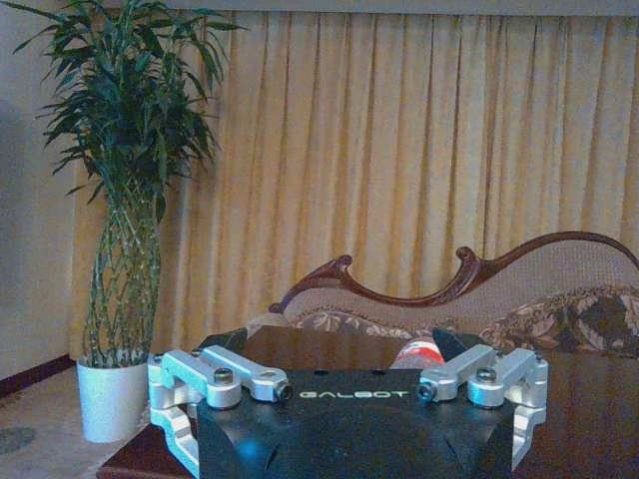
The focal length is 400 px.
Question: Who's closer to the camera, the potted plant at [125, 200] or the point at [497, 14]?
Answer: potted plant at [125, 200]

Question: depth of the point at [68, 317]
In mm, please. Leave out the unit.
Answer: 2572

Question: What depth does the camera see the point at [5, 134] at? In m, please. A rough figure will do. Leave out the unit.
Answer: 2.05

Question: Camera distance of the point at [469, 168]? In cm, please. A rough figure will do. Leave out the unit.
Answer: 231

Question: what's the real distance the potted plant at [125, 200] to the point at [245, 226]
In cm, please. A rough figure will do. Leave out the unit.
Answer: 81

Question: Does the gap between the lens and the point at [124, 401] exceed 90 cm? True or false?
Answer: true

